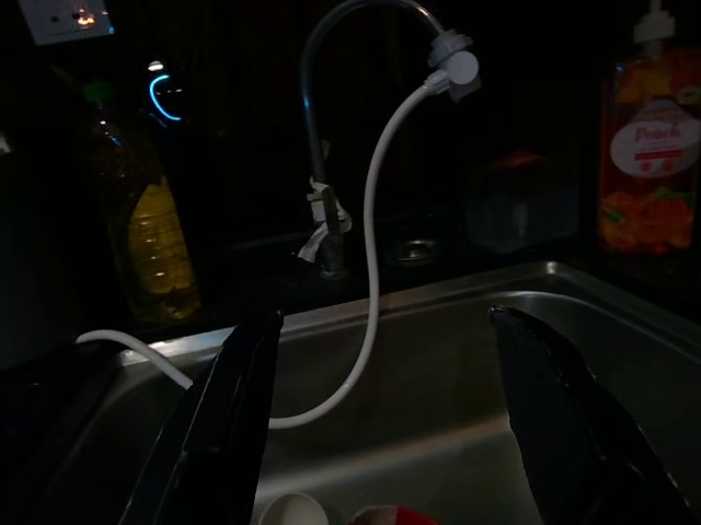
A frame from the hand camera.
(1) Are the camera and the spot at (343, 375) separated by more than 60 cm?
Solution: No.
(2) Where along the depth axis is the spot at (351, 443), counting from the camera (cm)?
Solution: Approximately 50 cm.
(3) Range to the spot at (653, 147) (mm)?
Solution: Approximately 424 mm.
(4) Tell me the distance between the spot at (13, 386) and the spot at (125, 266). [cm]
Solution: Approximately 15 cm.
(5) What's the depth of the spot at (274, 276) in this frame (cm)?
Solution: Approximately 56 cm.
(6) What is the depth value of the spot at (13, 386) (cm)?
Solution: Approximately 40 cm.
